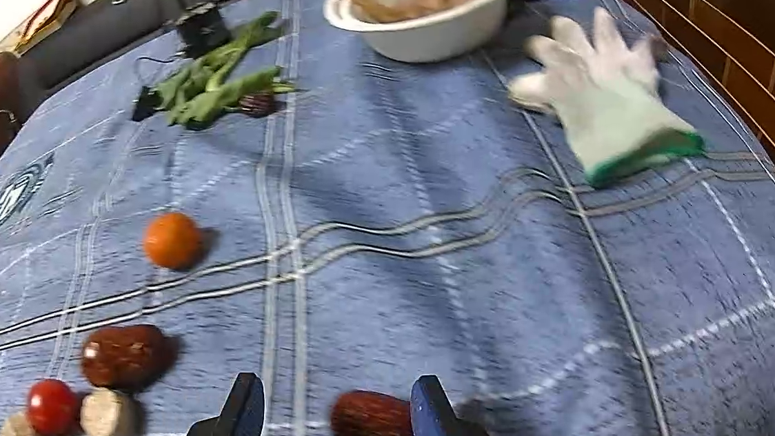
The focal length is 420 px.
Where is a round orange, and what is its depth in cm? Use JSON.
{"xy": [174, 239], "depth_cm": 21.7}
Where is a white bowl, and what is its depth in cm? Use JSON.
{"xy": [438, 36], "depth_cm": 24.0}
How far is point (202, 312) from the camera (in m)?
0.204
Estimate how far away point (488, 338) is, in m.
0.150
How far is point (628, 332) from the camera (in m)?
0.131
